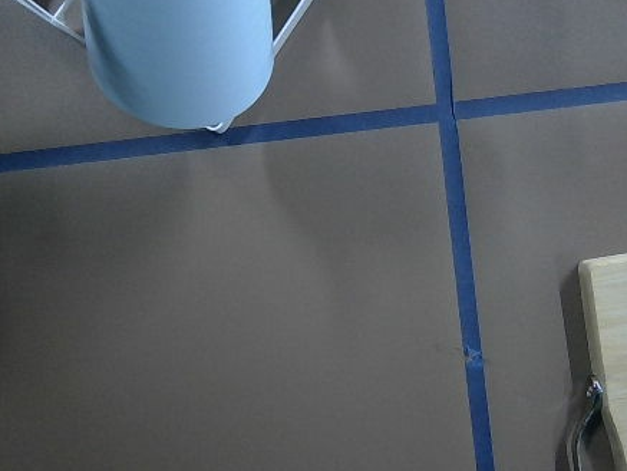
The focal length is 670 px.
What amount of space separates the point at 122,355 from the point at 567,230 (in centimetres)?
24.4

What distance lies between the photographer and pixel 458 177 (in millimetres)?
350

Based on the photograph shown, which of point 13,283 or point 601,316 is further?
point 13,283

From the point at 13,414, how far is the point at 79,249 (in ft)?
0.307

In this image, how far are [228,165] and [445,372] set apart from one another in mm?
158

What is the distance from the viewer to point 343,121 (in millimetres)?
353

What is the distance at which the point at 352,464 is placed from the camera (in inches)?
13.86

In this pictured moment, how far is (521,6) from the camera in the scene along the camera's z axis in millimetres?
347

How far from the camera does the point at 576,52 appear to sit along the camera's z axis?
34.5 cm

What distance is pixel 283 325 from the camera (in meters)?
0.354

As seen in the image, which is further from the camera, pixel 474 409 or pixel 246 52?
pixel 474 409

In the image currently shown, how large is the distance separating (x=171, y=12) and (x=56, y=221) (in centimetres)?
18.1

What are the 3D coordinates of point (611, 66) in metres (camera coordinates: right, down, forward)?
(0.158, -0.089, 0.344)

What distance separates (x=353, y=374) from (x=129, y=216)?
14.4 centimetres

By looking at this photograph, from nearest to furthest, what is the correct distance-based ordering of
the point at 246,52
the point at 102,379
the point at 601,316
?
the point at 246,52 < the point at 601,316 < the point at 102,379

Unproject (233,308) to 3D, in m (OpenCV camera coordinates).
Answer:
(-0.042, 0.038, 0.355)

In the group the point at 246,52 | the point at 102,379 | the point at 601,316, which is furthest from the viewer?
the point at 102,379

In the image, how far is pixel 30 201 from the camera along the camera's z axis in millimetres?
361

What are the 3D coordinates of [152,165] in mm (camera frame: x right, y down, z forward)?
(-84, -37, 358)

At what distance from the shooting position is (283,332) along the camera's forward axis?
35.4 centimetres

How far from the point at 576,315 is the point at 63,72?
0.299m

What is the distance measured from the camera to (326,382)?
35.3 centimetres
